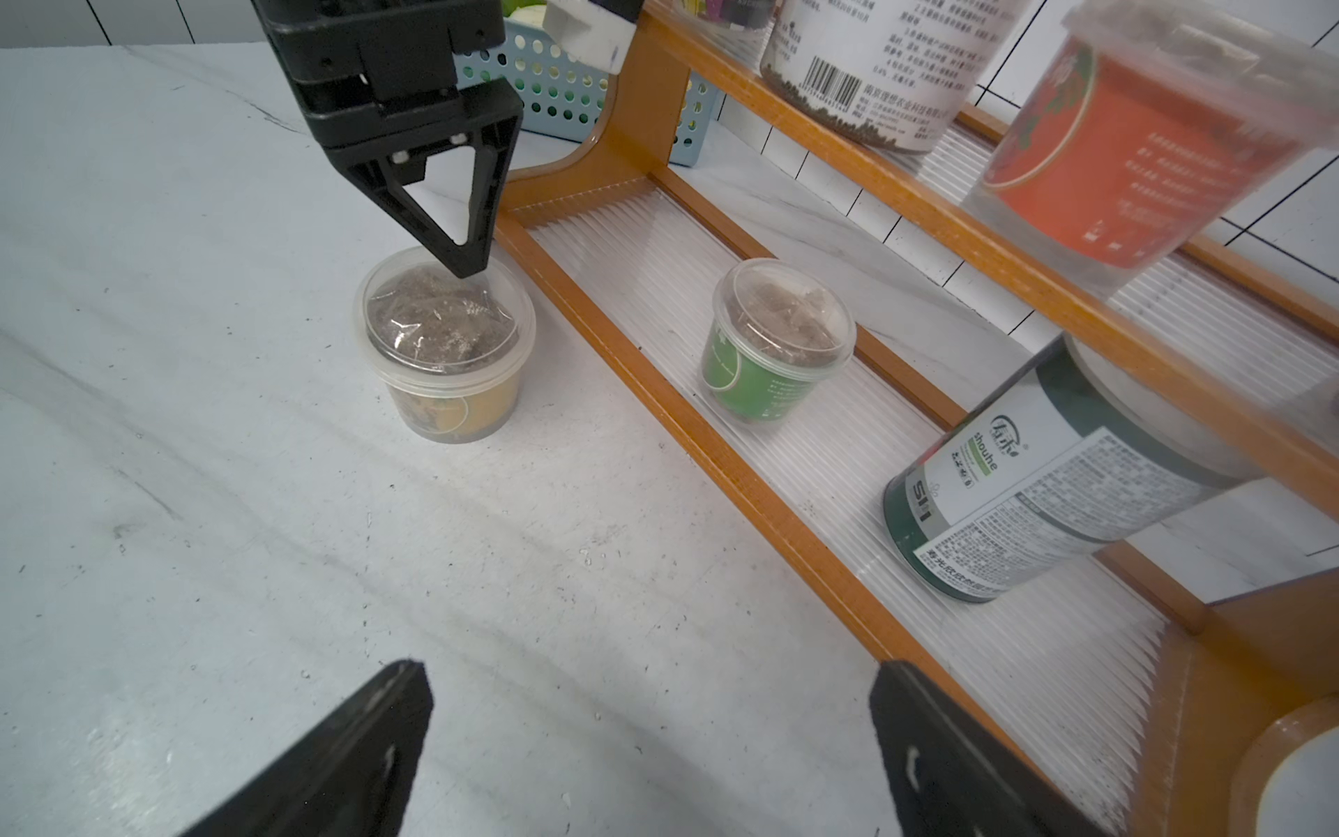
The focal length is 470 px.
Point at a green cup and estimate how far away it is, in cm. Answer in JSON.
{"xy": [776, 340], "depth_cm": 23.7}
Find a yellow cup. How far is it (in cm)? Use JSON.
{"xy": [444, 340], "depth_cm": 21.2}
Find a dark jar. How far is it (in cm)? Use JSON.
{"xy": [1042, 494], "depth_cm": 19.1}
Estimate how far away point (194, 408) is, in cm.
22.9
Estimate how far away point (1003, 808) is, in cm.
6.5
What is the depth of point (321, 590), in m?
0.197
